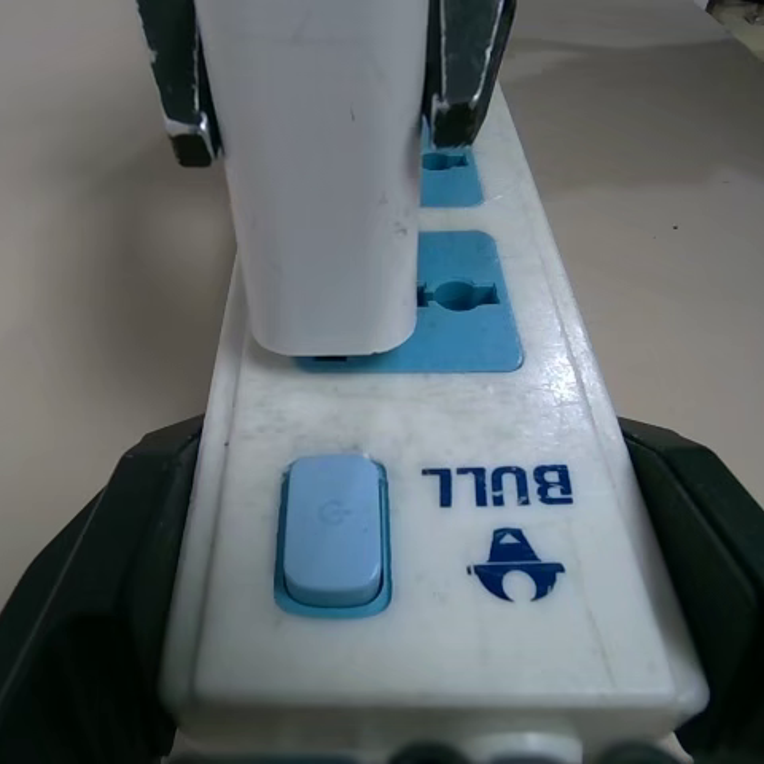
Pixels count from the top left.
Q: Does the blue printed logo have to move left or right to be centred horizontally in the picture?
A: left
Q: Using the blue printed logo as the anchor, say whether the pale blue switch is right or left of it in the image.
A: left
